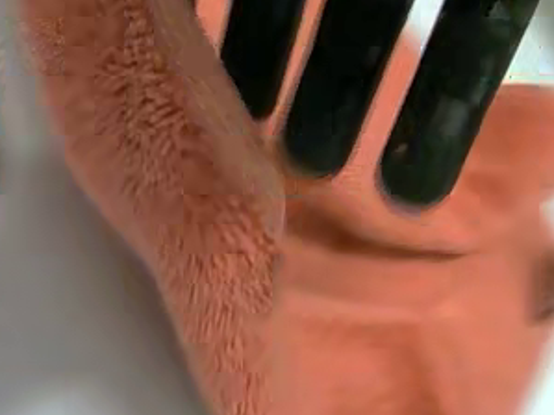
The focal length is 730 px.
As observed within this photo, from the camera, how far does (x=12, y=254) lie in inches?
8.81

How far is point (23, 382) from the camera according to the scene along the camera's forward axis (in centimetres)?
20.9

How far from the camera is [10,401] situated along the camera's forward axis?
0.204m

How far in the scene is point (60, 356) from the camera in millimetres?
221

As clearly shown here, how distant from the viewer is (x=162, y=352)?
0.814 feet

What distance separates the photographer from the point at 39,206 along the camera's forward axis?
0.782ft
